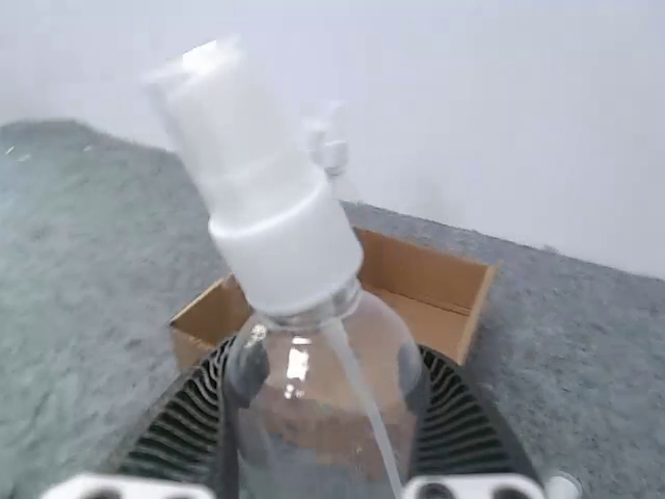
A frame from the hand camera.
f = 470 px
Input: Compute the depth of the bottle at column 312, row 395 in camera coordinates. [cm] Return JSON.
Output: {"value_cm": 8.6}
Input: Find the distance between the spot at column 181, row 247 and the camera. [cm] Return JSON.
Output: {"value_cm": 45.6}
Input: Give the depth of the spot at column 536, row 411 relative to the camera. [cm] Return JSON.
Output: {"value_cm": 31.7}
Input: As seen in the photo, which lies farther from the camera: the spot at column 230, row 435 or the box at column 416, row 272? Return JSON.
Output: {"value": "box at column 416, row 272"}
